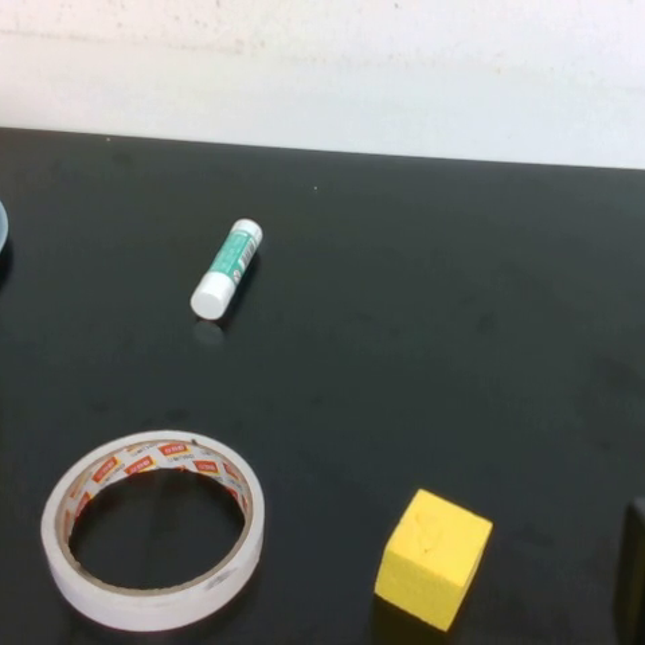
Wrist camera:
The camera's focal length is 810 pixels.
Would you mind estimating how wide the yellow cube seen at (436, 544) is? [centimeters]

3.5 cm.

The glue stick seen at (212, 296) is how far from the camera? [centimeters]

47.8 cm.

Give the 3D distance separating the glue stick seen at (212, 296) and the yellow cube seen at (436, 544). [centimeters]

21.6 cm.

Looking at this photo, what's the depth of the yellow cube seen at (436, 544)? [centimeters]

33.1 cm.

